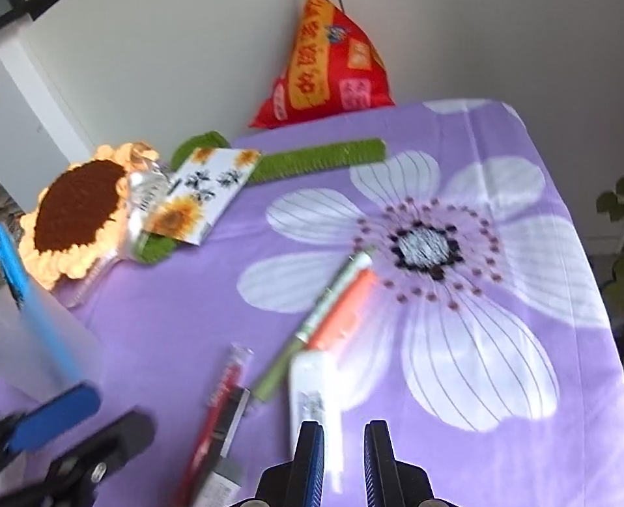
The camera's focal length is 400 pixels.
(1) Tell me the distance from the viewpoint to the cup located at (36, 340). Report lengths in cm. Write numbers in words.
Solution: twenty-two centimetres
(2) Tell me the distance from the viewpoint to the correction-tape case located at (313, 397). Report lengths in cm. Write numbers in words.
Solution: twenty centimetres
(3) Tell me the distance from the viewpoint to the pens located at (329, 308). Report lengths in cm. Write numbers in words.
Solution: twenty-four centimetres
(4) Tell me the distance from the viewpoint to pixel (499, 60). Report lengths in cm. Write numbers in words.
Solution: fifty-three centimetres
